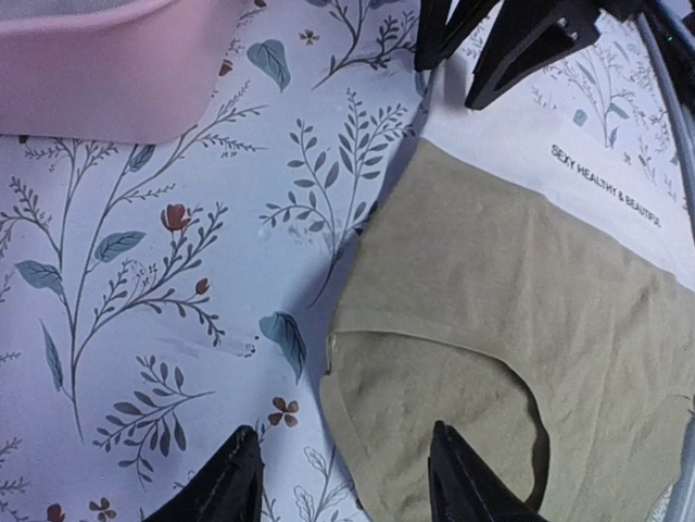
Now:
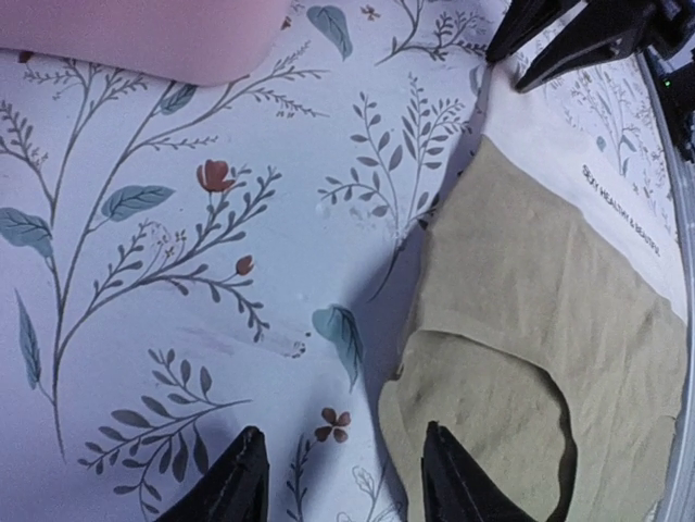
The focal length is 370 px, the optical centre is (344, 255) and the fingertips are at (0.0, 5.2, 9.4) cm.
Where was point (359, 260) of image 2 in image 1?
[299, 271]
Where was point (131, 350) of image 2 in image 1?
[124, 358]
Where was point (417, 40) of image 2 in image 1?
[357, 53]
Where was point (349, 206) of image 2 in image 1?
[287, 226]
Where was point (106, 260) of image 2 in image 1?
[101, 292]
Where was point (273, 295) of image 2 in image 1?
[226, 308]
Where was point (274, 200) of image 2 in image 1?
[222, 230]
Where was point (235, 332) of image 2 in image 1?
[198, 339]
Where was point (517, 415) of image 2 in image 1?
[472, 404]
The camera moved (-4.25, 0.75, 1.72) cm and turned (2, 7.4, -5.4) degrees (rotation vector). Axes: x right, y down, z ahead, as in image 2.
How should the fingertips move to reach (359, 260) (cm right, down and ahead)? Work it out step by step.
Match in image 1: (299, 271)
Lens distortion: small
With the camera's turn undone = (299, 271) rotated by (-2, -7.4, 5.4) degrees = (247, 278)
Parallax in x = 247 − 359 = -112 px
Pixels from centre = 247 − 344 = -97 px
Depth = (focal length × move right − pixels from centre × move ahead) ÷ parallax = (370 × (-4.25) − (-97) × 1.72) ÷ (-112) = (-1572.5 − (-166.84)) ÷ (-112) = -1405.66 ÷ (-112) = 12.6 cm
Right of the camera = (x − centre x) × depth ÷ focal length = (359 − 344) × 12.6 ÷ 370 = 0.5 cm
Down from the camera = (y − centre y) × depth ÷ focal length = (260 − 255) × 12.6 ÷ 370 = 0.2 cm
From the fingertips = (right, down, depth) − fingertips = (0.5, 0.2, 12.6) − (0.0, 5.2, 9.4) = (0.5, -5.0, 3.2) cm
Is that point where the fingertips would close? no
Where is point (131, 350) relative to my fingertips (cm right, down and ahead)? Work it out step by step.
Match in image 1: (124, 358)
Lens distortion: too large to triangulate
Depth ≈ 9.2 cm
Right of the camera ≈ -6.1 cm
Down from the camera ≈ 2.7 cm
From the fingertips = (right, down, depth) − fingertips = (-6.1, 2.7, 9.2) − (0.0, 5.2, 9.4) = (-6.1, -2.5, -0.2) cm
Is that point where the fingertips would close? no
